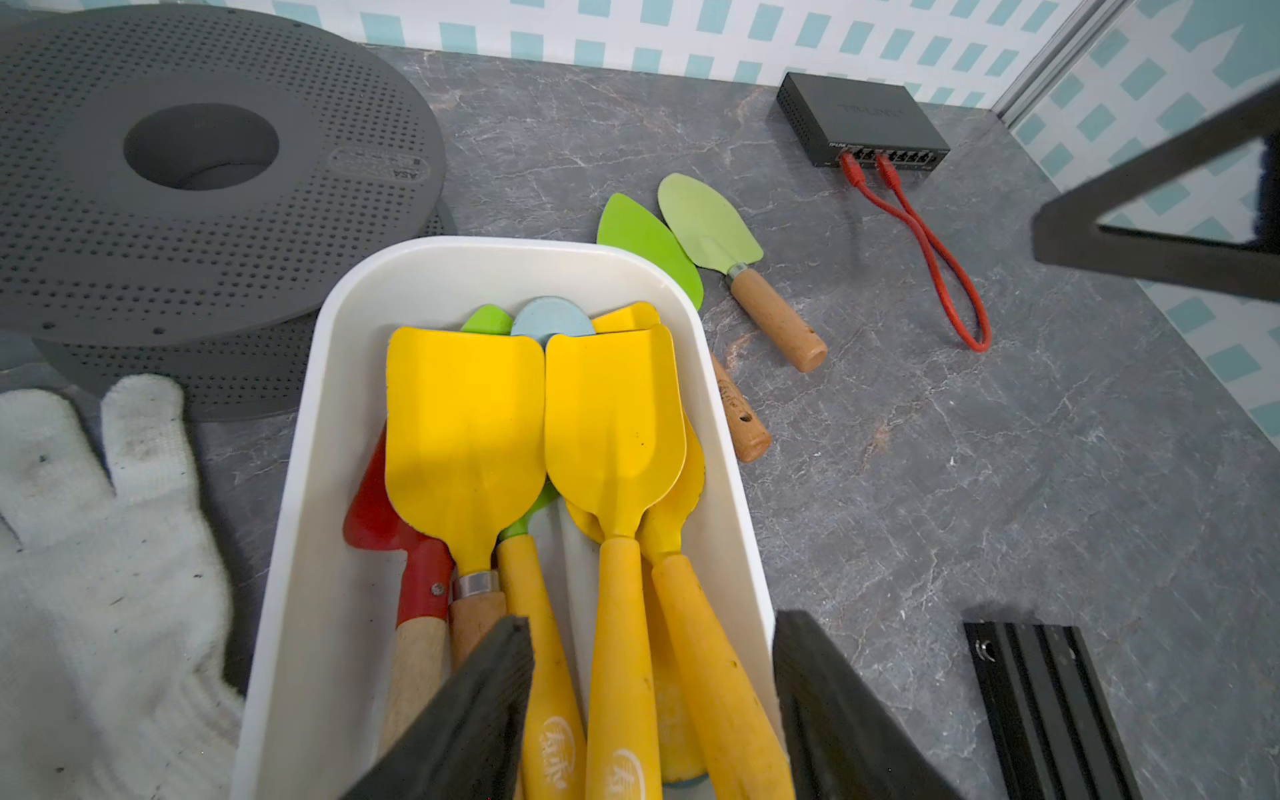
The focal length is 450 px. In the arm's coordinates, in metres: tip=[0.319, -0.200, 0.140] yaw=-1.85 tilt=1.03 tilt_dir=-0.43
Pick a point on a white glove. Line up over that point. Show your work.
White glove: at (122, 712)
Spot straight below the gripper: (594, 654)
Offset right in the picture ≈ -0.158 m
Offset up in the picture ≈ -0.015 m
Picture right, in the arm's axes = (cos(yaw), sin(yaw)) = (cos(-1.85), sin(-1.85)) = (-0.276, -0.961)
Picture up, in the arm's axes = (-sin(yaw), cos(yaw)) = (0.961, -0.276)
Move = offset right × picture right + offset up × picture up = -0.158 × (-0.276, -0.961) + (-0.015) × (0.961, -0.276) = (0.029, 0.156) m
Target = tip + move = (0.319, -0.200) + (0.029, 0.156) = (0.348, -0.044) m
Length of the move = √(0.029² + 0.156²) = 0.159 m
Already lined up (within 0.02 m)? 0.159 ≥ 0.02, so no
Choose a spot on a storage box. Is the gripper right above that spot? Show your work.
Storage box: at (322, 657)
Spot straight below the gripper: (594, 654)
Offset right in the picture ≈ -0.091 m
Offset up in the picture ≈ 0.000 m
Picture right, in the arm's axes = (cos(yaw), sin(yaw)) = (cos(-1.85), sin(-1.85)) = (-0.276, -0.961)
Picture up, in the arm's axes = (-sin(yaw), cos(yaw)) = (0.961, -0.276)
Move = offset right × picture right + offset up × picture up = -0.091 × (-0.276, -0.961) + 0.000 × (0.961, -0.276) = (0.025, 0.087) m
Target = tip + move = (0.319, -0.200) + (0.025, 0.087) = (0.344, -0.113) m
Length of the move = √(0.025² + 0.087²) = 0.091 m
Lined up (within 0.02 m)? 0.091 ≥ 0.02, so no
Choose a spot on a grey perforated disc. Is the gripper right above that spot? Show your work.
Grey perforated disc: at (224, 154)
Spot straight below the gripper: (594, 654)
Offset right in the picture ≈ -0.201 m
Offset up in the picture ≈ 0.207 m
Picture right, in the arm's axes = (cos(yaw), sin(yaw)) = (cos(-1.85), sin(-1.85)) = (-0.276, -0.961)
Picture up, in the arm's axes = (-sin(yaw), cos(yaw)) = (0.961, -0.276)
Move = offset right × picture right + offset up × picture up = -0.201 × (-0.276, -0.961) + 0.207 × (0.961, -0.276) = (0.254, 0.136) m
Target = tip + move = (0.319, -0.200) + (0.254, 0.136) = (0.573, -0.064) m
Length of the move = √(0.254² + 0.136²) = 0.288 m
Lined up (within 0.02 m)? 0.288 ≥ 0.02, so no
